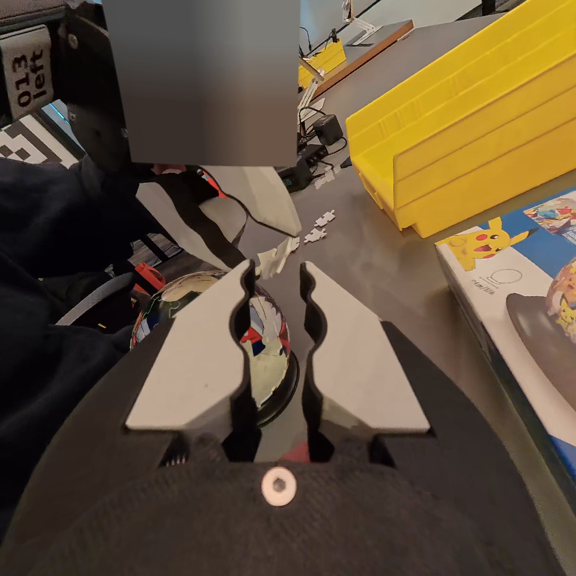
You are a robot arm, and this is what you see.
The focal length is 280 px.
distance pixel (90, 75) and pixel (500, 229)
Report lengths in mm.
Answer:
261 millimeters
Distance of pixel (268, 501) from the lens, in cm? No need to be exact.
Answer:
5 centimeters
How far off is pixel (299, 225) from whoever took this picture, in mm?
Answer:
152 millimeters
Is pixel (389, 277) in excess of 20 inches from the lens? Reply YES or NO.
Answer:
NO
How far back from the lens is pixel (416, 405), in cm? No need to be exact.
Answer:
7 centimeters
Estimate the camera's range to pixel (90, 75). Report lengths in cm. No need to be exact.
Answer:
14 centimeters
